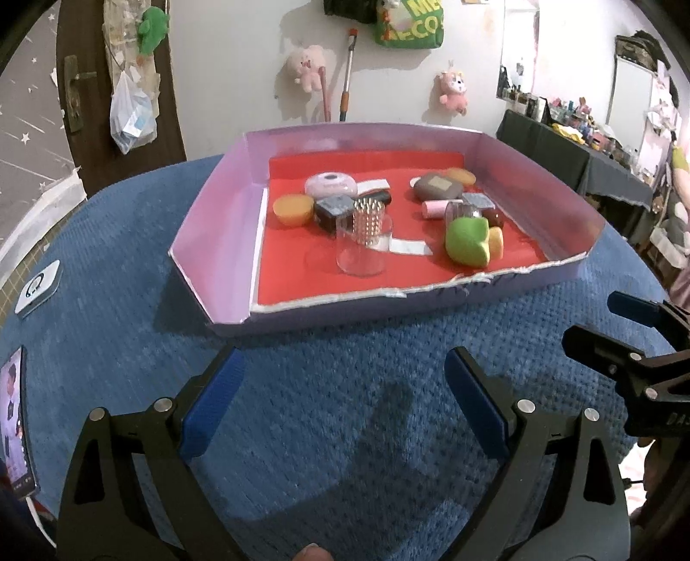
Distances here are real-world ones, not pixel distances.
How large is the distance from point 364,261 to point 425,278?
47 millimetres

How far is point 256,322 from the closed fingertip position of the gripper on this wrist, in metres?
0.045

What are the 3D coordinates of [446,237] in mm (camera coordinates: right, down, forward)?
(81, -30, 195)

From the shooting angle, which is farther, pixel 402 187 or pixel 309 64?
pixel 309 64

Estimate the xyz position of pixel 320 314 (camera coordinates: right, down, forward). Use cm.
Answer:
(-1.1, 2.0, 13.6)

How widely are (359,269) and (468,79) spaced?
59.97 inches

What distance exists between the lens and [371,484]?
9.4 cm

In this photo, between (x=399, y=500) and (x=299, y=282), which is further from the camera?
(x=299, y=282)

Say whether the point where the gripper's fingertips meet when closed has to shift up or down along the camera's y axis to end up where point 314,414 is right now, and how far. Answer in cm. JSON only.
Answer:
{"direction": "down", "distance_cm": 3.5}

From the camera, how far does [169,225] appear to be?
24.5cm

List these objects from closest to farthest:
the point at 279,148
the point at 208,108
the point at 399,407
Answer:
the point at 399,407, the point at 279,148, the point at 208,108

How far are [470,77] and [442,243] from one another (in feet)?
4.800

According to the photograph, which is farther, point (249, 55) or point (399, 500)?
point (249, 55)

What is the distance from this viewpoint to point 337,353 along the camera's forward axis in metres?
0.146

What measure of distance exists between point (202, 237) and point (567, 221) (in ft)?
1.018

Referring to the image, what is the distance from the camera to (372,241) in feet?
0.619

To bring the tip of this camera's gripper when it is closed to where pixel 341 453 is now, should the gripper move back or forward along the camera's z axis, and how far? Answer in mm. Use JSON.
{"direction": "back", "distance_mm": 24}

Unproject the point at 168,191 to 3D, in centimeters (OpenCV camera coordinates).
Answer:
(-24.9, -12.0, 30.9)

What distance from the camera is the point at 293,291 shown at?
0.176 metres

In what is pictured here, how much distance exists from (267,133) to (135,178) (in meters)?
0.344

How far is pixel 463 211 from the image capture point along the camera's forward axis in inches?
8.25

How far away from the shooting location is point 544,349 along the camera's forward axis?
0.140 meters

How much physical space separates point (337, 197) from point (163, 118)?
1249mm

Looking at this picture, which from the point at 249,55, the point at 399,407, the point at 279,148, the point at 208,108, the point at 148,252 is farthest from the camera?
the point at 208,108

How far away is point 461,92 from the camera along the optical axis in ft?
3.330

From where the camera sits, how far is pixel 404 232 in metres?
0.229

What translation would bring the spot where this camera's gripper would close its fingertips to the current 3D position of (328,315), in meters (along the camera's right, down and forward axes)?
(-0.007, -0.014, 0.007)
